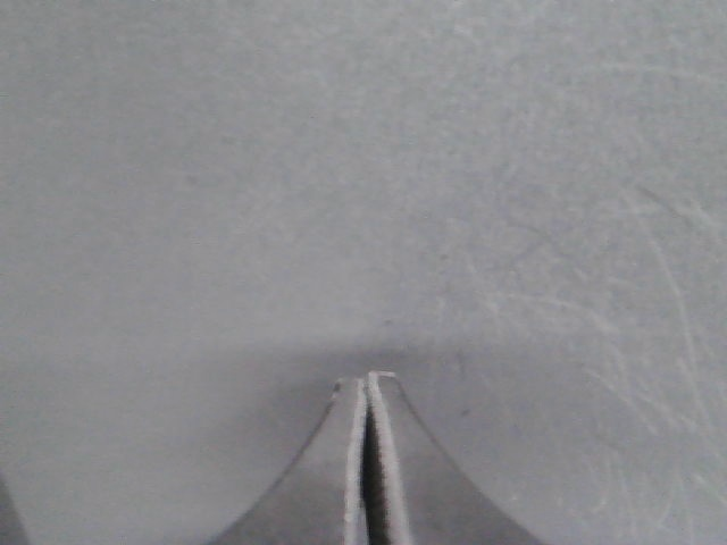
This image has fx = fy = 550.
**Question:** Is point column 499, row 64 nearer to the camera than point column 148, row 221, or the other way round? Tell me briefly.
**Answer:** Point column 499, row 64, it seems.

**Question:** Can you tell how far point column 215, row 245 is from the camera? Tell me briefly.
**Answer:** Depth: 12.8 cm.

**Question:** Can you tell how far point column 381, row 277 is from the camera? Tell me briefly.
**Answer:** I'd say 12.3 cm.

